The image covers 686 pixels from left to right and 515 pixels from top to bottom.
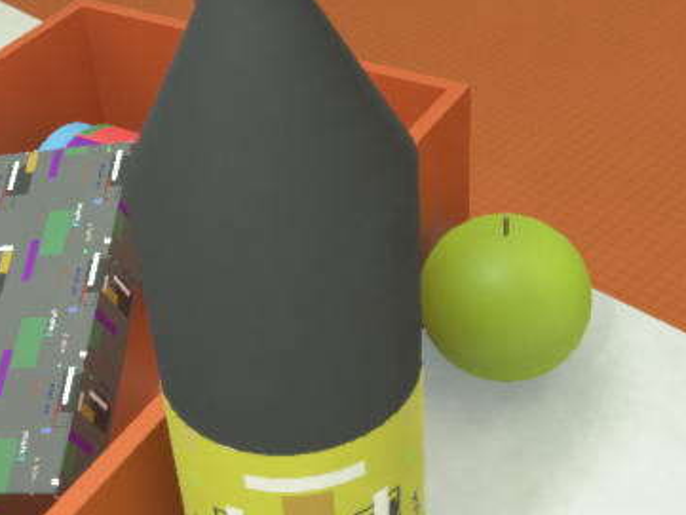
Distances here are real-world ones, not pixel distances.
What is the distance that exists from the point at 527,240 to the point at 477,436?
0.10m

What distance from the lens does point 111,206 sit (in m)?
0.55

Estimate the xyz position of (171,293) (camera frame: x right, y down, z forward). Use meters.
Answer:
(-0.049, 0.010, 0.336)

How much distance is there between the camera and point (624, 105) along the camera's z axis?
2.28m

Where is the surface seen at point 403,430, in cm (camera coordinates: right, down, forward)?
(1.9, 5.5, 38.3)

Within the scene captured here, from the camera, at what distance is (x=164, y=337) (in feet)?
1.16

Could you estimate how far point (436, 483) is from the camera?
1.813 ft

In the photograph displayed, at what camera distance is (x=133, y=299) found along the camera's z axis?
56.2 cm

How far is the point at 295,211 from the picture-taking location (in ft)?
1.02

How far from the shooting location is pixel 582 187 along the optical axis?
81.68 inches

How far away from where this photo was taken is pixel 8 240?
0.56 metres

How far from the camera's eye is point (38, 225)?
0.56 metres

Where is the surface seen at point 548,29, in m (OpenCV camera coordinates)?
(0.440, -0.489, 2.536)
